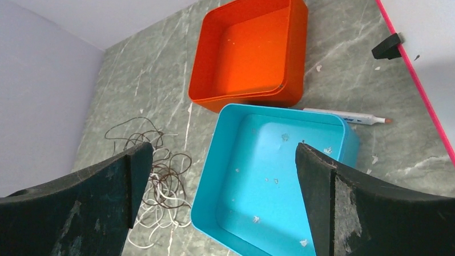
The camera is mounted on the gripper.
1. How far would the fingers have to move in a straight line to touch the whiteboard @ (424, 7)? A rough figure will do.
25 centimetres
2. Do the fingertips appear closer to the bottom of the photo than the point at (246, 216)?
no
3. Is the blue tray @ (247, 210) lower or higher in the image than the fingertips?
lower
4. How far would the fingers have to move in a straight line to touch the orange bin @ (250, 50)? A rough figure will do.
33 centimetres
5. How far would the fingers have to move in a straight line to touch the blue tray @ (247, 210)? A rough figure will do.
24 centimetres
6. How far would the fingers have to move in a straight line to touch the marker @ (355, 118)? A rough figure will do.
22 centimetres
